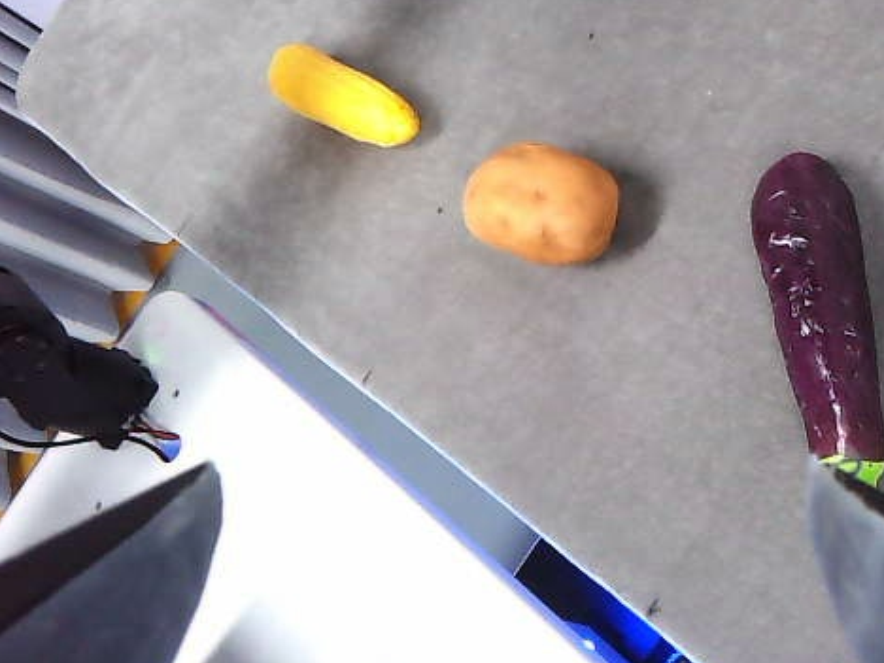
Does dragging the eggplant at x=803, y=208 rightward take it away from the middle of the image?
Yes
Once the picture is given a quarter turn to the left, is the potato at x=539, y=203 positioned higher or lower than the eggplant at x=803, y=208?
Lower
